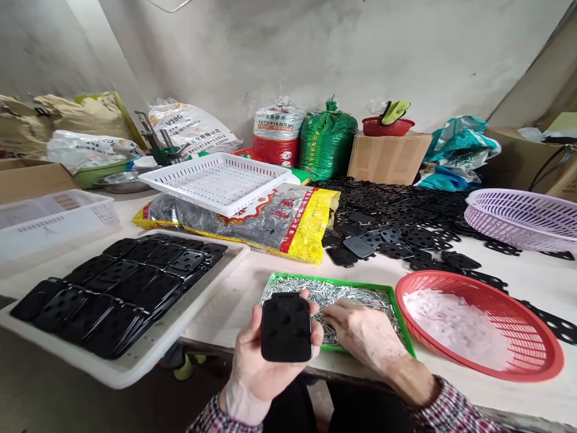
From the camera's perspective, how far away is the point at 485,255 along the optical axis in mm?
517

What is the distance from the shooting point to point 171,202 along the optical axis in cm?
57.5

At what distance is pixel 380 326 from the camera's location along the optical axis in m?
0.265

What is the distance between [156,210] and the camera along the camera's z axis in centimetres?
58.5

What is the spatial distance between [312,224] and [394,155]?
674 mm

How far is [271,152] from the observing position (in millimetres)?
1119

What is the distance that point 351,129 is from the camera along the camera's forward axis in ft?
3.200

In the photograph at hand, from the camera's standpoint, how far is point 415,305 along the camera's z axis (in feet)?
1.193

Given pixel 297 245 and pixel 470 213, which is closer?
pixel 297 245

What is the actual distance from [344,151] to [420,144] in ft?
1.149

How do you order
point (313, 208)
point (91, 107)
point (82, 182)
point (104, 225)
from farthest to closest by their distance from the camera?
1. point (91, 107)
2. point (82, 182)
3. point (104, 225)
4. point (313, 208)

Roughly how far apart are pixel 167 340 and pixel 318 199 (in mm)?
505

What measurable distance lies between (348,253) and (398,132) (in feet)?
2.473

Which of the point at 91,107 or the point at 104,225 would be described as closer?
the point at 104,225

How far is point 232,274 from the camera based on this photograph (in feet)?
1.514

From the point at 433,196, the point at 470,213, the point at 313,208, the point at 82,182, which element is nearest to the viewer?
the point at 313,208

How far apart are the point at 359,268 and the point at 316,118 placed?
3.322 ft

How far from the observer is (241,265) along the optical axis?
48.2 centimetres

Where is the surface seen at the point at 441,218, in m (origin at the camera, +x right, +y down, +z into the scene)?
(0.533, 0.007, 0.665)

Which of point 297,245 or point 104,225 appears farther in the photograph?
point 104,225

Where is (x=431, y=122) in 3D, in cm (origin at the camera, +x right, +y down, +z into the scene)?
(80.5, -69.7, 106.5)

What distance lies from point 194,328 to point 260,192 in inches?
17.36

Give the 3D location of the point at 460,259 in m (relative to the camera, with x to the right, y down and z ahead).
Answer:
(0.439, 0.146, 0.489)
